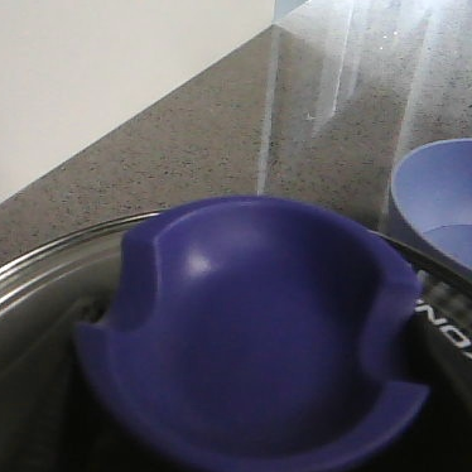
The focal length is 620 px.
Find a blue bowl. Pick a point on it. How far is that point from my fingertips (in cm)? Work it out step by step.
Where the fingertips would meet: pixel (249, 352), depth ≈ 11.6 cm
Blue bowl: pixel (244, 351), depth ≈ 10.7 cm
Forward = object depth − fingertip depth = 10.7 − 11.6 = -0.9 cm
Right of the fingertips ≈ -0.1 cm
Down from the fingertips ≈ -0.3 cm
Straight-line distance = √(forward² + right² + down²) = √((-0.9)² + (-0.1)² + (-0.3)²) = 1.0 cm
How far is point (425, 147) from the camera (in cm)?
41.0
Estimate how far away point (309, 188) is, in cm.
46.5
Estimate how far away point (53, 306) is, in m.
0.17
